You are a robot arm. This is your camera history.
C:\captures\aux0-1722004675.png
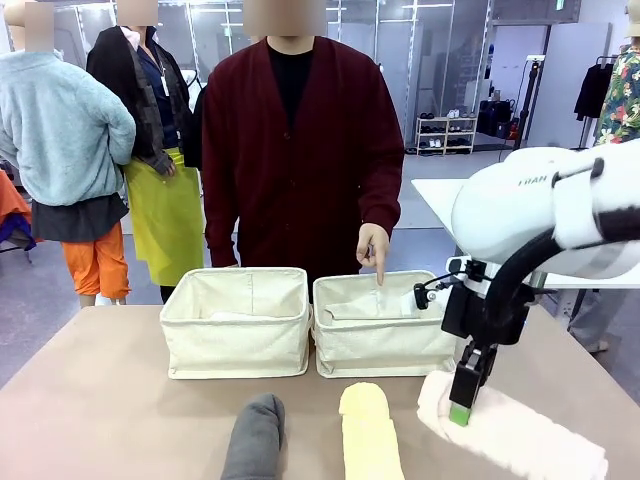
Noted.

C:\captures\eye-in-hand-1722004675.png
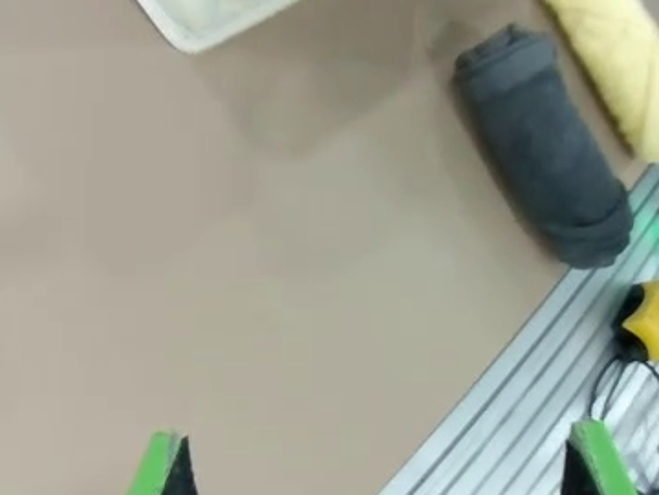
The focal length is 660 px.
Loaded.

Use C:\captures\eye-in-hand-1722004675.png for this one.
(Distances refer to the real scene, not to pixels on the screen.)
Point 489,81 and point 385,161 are 10.1 cm apart.
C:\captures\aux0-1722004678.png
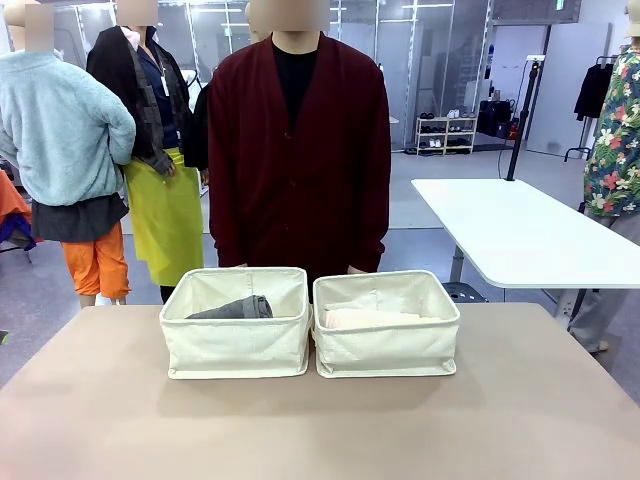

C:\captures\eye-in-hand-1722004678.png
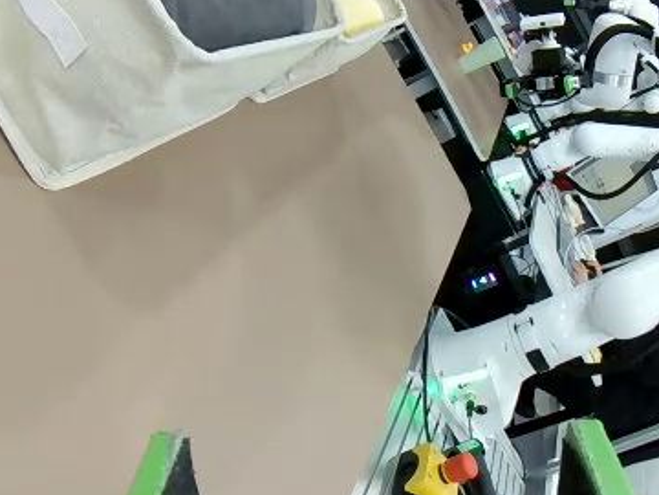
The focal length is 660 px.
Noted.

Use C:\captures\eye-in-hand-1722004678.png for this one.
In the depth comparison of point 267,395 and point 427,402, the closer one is point 267,395.
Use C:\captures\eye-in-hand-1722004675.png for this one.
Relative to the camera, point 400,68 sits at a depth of 50.1 cm.
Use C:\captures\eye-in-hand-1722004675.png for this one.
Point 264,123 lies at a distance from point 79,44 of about 13.3 cm.
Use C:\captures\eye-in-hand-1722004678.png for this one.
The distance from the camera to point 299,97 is 74.5 cm.
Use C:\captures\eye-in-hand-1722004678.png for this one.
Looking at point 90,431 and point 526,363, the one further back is point 526,363.
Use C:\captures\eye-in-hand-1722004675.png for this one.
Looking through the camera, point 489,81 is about 48.0 cm away.
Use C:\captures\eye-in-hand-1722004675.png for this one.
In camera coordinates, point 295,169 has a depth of 44.4 cm.
